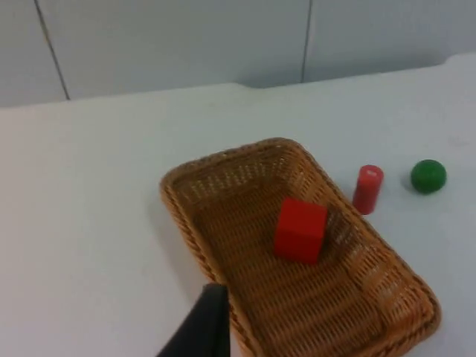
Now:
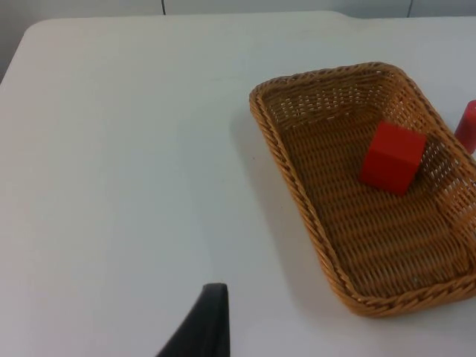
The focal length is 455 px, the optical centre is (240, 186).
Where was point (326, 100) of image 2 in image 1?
[235, 177]
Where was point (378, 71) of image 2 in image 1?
[278, 146]
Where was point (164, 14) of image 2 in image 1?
[68, 99]
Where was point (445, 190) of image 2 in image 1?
[351, 255]
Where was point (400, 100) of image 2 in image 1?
[301, 171]
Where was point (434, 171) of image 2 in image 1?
[339, 237]
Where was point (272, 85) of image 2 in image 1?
[180, 171]
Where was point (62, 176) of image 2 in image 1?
out of view
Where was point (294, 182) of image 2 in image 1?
[211, 272]
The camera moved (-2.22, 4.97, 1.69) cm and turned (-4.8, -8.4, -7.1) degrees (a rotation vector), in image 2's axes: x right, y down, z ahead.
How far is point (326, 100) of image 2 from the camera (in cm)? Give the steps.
Same point in image 1: (235, 177)
Lens distortion: small
Without the rotation = (235, 177) rotated by (4.8, 8.4, 7.1) degrees = (306, 142)
Shift in y = 142 − 100 = 42 px
Pixels from centre = 142 − 186 = -44 px
Depth = (focal length × move down − pixels from centre × move ahead) ÷ shift = (455 × 4.97 − (-44) × 1.69) ÷ 42 = (2261.35 − (-74.36)) ÷ 42 = 2335.71 ÷ 42 = 55.6 cm
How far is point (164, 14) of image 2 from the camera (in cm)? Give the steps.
Same point in image 1: (68, 99)
Lens distortion: small
Without the rotation = (68, 99) rotated by (4.8, 8.4, 7.1) degrees = (152, 47)
Shift in y = 47 − 14 = 33 px
Pixels from centre = 47 − 186 = -139 px
Depth = (focal length × move down − pixels from centre × move ahead) ÷ shift = (455 × 4.97 − (-139) × 1.69) ÷ 33 = (2261.35 − (-234.91)) ÷ 33 = 2496.26 ÷ 33 = 75.6 cm
